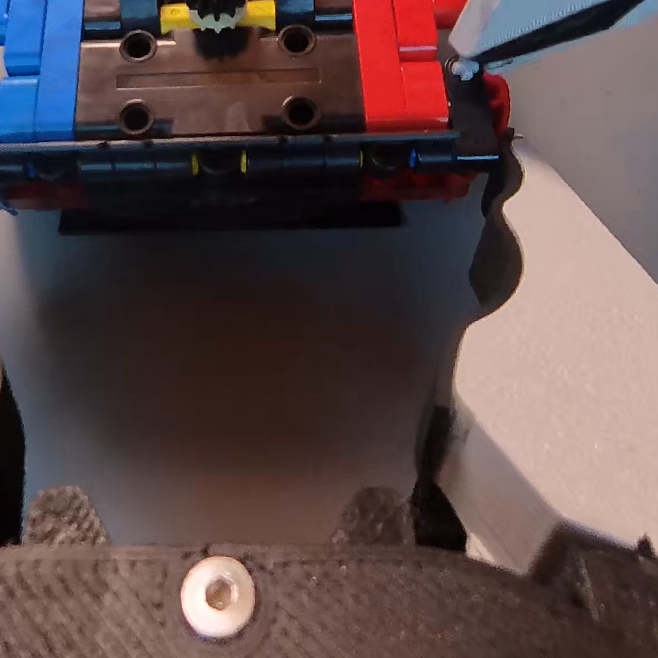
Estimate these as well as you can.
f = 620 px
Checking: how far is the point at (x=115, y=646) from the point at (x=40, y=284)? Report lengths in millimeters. 117 mm
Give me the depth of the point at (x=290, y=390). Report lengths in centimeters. 15.5 cm
